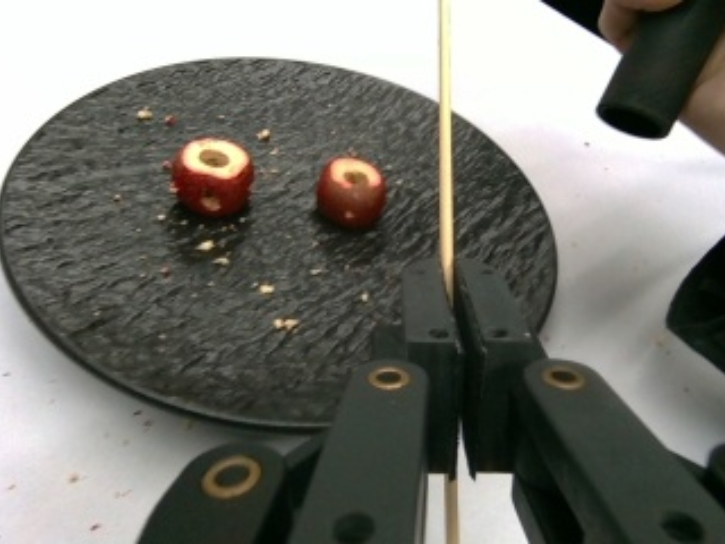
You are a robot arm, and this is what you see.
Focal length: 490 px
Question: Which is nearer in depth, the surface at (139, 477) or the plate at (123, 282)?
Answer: The surface at (139, 477)

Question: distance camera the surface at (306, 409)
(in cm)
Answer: About 13.8 centimeters

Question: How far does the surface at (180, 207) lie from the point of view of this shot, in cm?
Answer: About 19.7 centimeters

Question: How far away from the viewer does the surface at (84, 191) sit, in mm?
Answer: About 185 millimeters

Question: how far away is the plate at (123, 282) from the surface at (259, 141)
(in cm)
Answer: About 10.0 centimeters

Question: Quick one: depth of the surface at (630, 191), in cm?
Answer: About 28.7 centimeters

